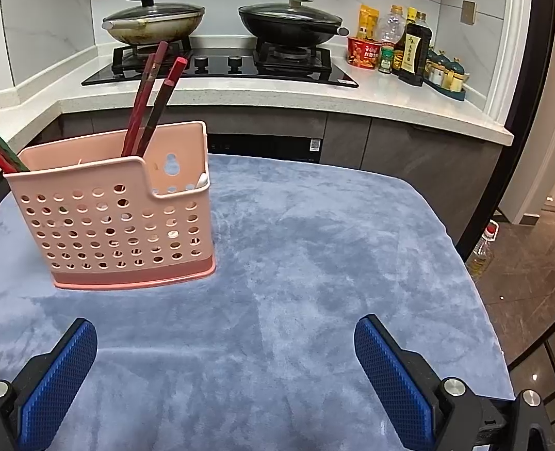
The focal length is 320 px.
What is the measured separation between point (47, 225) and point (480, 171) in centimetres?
112.7

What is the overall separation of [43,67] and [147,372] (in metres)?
0.970

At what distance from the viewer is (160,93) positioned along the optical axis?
0.188m

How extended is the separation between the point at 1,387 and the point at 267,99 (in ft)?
2.418

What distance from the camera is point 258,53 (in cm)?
97.0

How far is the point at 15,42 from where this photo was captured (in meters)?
0.527

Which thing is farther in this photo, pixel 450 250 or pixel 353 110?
pixel 353 110

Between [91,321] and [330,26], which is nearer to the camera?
[91,321]

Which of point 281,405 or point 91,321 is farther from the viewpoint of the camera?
point 91,321

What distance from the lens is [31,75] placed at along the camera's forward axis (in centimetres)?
64.0

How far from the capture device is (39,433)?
0.173 feet

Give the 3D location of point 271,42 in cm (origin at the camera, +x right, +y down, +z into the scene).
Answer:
(-0.1, -56.1, 87.2)

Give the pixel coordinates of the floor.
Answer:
(544, 277)

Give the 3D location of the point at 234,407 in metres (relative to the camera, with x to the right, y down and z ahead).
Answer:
(-0.029, 0.143, 0.221)

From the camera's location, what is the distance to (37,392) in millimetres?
58

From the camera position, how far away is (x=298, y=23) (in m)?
0.760

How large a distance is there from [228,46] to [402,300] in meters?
1.136

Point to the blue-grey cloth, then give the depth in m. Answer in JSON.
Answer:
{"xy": [276, 298], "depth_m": 0.308}

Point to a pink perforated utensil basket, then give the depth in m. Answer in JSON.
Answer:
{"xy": [116, 221], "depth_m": 0.252}

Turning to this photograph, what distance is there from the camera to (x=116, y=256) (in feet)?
0.907
